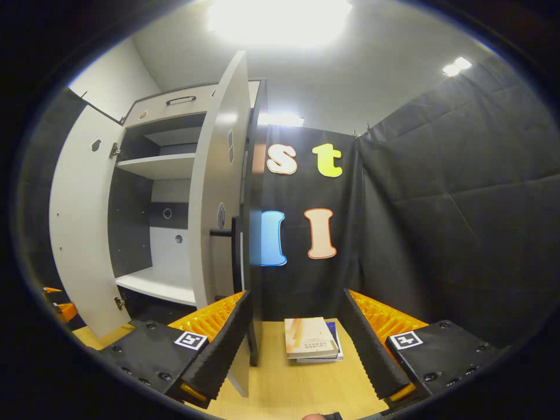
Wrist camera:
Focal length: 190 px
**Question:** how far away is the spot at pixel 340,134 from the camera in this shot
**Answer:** 1201 mm

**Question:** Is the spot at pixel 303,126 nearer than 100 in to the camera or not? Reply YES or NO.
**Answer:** YES

